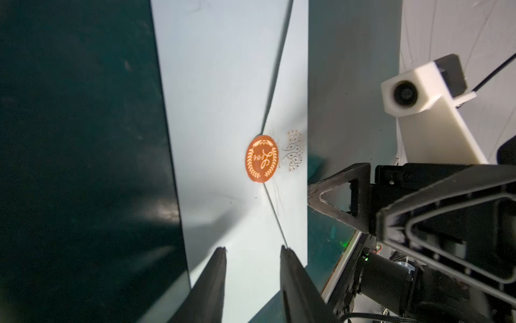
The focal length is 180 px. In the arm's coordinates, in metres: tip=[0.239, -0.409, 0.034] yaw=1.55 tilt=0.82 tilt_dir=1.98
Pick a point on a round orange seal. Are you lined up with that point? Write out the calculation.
Round orange seal: at (261, 158)
Going straight down, the gripper lands at: (231, 240)
Error right in the image: about 0.025 m
Error up in the image: about 0.045 m
Image right, in the arm's axes = (cos(yaw), sin(yaw)) = (cos(1.55), sin(1.55)) = (0.021, 1.000)
Image up, in the arm's axes = (-sin(yaw), cos(yaw)) = (-1.000, 0.021)
Move = error right * image right + error up * image up = 0.025 * (0.021, 1.000) + 0.045 * (-1.000, 0.021) = (-0.044, 0.026) m
New position = tip + move = (0.239, -0.409) + (-0.044, 0.026) = (0.195, -0.383) m
Length of the move = sqrt((-0.044)^2 + 0.026^2) = 0.051 m
Lined up (within 0.02 m)? 0.051 >= 0.02, so no
